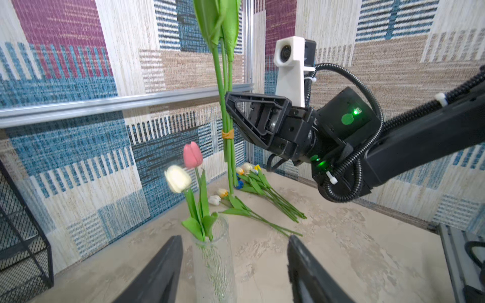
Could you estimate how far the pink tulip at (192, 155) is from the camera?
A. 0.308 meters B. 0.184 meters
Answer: A
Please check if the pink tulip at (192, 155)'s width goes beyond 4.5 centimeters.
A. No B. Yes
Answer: A
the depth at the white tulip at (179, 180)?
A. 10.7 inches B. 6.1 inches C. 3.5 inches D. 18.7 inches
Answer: A
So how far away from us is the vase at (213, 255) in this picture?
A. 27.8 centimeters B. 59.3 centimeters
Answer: A
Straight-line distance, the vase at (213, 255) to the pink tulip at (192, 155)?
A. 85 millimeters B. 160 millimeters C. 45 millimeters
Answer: B
